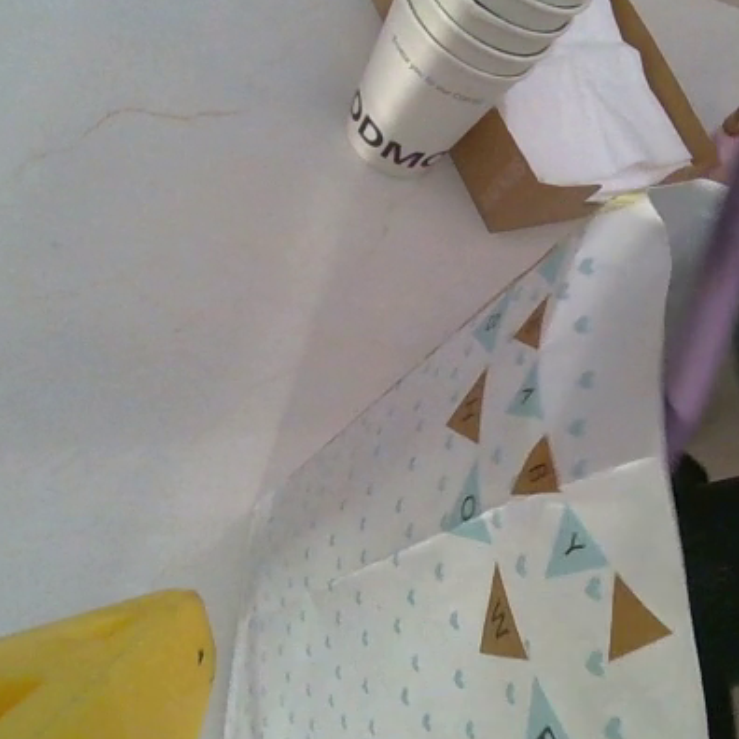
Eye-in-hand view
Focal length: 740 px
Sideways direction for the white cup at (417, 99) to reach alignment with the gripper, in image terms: right.
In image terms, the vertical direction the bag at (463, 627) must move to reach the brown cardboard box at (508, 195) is up.
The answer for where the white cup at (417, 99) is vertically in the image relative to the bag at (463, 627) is up.
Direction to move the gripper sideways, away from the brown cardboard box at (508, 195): left.
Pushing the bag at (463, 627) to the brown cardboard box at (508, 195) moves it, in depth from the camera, farther
